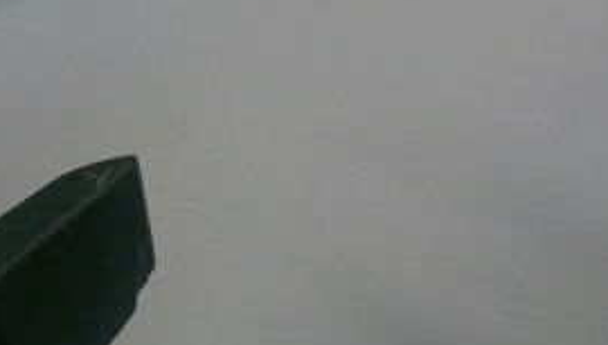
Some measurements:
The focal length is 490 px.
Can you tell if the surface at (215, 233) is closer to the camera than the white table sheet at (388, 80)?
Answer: yes
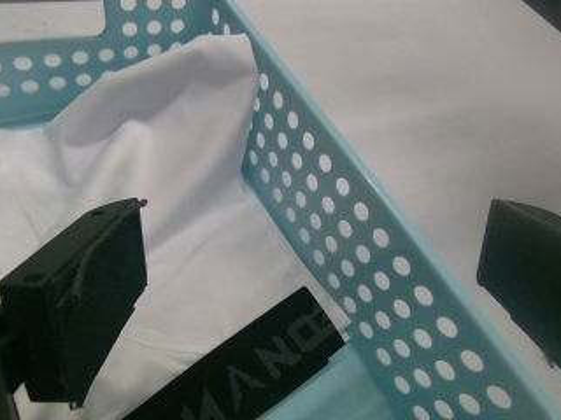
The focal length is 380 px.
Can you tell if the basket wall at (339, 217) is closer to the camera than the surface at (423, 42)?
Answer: yes
